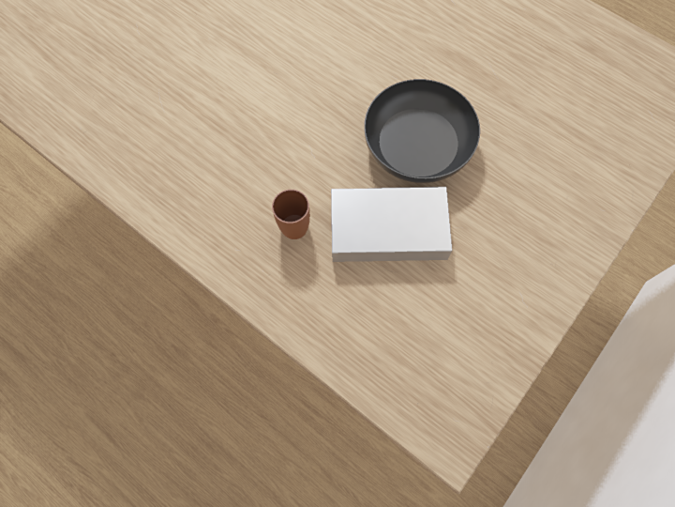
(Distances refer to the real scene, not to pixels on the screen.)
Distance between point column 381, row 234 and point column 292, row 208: 0.140 metres
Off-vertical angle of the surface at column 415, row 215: 90 degrees
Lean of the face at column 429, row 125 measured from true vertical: 90 degrees
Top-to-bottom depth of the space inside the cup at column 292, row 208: 0.072 metres
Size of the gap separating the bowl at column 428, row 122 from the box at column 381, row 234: 0.009 metres
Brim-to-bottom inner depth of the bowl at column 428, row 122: 0.042 metres
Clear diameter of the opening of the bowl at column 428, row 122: 0.172 metres
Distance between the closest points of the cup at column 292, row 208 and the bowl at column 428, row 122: 0.127 metres
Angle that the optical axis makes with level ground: 69 degrees
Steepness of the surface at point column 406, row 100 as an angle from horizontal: 43 degrees
